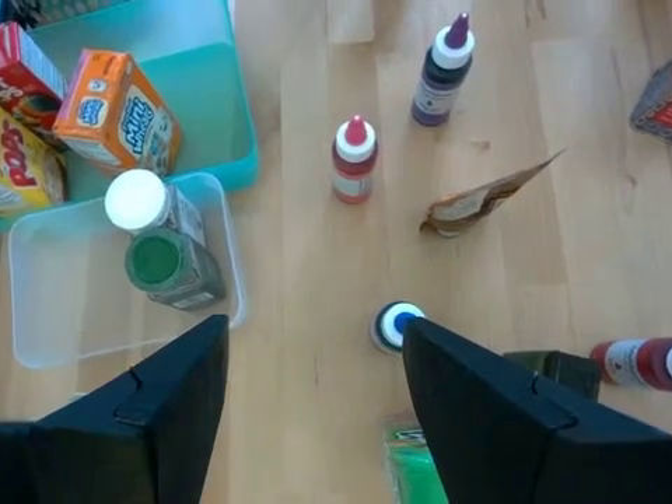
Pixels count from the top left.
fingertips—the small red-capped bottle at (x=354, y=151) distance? Approximately 23.4 cm.
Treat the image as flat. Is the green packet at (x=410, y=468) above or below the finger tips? Below.
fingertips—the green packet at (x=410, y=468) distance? Approximately 17.9 cm.
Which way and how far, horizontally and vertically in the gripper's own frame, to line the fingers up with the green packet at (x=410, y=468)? Right: 6.5 cm; down: 13.7 cm.
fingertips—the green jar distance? Approximately 20.9 cm.
